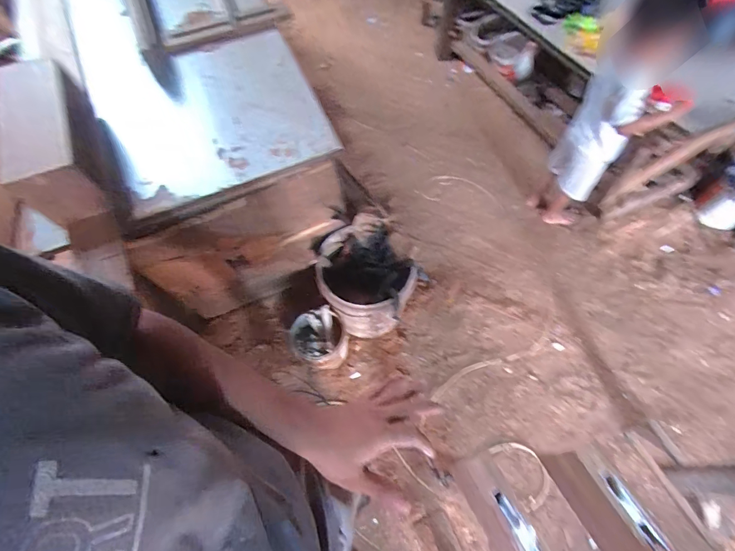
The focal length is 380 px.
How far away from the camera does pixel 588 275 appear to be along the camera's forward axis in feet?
4.97

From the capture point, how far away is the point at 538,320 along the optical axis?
1.45 meters

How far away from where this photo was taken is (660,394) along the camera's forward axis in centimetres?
131.3

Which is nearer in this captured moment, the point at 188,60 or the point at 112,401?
the point at 112,401

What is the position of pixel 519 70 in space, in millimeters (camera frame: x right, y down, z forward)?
(733, -992, 1830)

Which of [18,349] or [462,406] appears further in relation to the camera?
[462,406]

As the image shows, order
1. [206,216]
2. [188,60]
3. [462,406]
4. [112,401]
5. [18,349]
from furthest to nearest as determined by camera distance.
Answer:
[462,406], [188,60], [206,216], [112,401], [18,349]

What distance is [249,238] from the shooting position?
1072 millimetres

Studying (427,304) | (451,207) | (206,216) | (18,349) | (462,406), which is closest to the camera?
(18,349)

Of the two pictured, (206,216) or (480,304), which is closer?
(206,216)

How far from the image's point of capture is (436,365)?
1397 millimetres

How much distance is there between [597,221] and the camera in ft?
5.11

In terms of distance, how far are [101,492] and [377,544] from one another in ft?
3.89

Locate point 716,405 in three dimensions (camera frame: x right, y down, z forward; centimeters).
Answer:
(115.3, 43.0, 125.2)

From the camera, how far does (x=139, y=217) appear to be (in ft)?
2.92

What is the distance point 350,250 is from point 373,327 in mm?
291

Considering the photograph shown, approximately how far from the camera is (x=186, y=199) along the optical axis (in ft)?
2.92

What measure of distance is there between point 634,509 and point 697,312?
1372mm

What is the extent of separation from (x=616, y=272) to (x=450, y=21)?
4.505 feet

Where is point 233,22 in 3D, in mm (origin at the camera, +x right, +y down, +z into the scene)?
(-340, -642, 960)

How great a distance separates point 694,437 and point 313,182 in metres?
1.48

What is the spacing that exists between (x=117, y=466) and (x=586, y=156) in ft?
4.80

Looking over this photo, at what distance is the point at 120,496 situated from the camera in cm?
19.1
